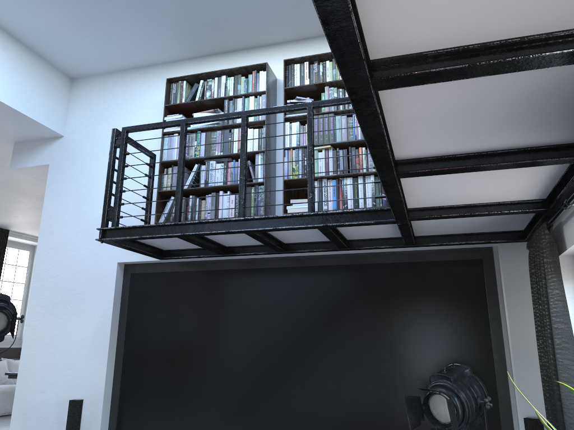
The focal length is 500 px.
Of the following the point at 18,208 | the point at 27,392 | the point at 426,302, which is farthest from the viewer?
the point at 18,208

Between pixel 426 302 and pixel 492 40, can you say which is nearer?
pixel 492 40

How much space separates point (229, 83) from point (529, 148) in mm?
3071

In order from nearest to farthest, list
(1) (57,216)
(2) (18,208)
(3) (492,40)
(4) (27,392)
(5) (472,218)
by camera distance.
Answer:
(3) (492,40) < (5) (472,218) < (4) (27,392) < (1) (57,216) < (2) (18,208)

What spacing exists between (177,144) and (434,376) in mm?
2944

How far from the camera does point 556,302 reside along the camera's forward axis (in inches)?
111

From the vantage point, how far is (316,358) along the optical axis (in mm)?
4074

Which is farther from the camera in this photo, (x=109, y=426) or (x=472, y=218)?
(x=109, y=426)

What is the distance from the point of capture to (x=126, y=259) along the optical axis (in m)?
4.72

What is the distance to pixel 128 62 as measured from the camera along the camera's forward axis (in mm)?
5253

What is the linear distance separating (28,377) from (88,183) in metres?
1.92

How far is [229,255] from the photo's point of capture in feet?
14.3

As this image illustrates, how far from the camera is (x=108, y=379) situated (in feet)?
14.7

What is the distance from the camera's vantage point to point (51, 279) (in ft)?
16.1

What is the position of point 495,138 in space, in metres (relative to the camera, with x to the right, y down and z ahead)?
(0.87, -0.24, 2.07)

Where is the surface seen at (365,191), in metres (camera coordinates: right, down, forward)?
(0.63, -0.03, 3.97)

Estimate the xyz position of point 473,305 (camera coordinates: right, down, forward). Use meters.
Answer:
(1.45, 0.86, 3.85)

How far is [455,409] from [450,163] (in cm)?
148

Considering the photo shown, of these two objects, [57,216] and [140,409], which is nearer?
[140,409]

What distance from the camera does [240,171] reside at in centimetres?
357

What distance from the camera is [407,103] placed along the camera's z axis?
5.82 feet

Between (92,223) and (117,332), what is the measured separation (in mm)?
1101

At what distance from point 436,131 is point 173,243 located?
2.81 meters
